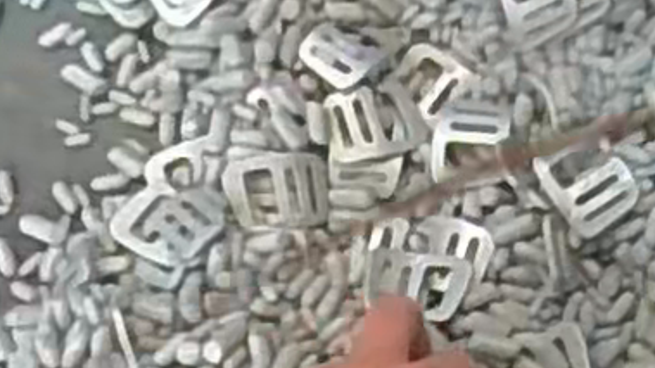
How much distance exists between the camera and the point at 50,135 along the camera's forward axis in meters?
0.57

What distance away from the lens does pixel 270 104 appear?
1.764 feet

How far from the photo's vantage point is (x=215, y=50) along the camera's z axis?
0.55m

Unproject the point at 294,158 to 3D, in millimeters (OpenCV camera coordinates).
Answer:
(-14, -11, 534)

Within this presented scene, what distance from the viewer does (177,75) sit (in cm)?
55.8

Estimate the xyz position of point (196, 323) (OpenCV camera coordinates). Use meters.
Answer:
(-0.054, 0.058, 0.496)

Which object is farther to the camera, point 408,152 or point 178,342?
point 408,152

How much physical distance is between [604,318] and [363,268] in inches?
4.14

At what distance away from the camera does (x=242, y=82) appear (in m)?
0.54

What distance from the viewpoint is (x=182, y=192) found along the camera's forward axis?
532 mm

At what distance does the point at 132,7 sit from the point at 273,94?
0.273 feet

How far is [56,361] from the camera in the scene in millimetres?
503

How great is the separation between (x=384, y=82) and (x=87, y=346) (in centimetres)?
17.8

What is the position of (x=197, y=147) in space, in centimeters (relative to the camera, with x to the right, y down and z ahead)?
(-5.7, -1.6, 54.1)

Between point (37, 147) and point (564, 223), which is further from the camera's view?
point (37, 147)

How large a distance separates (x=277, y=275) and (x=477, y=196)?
0.10 meters

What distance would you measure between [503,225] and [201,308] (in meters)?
0.13

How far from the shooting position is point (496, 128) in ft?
1.74

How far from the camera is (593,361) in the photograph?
1.619 feet
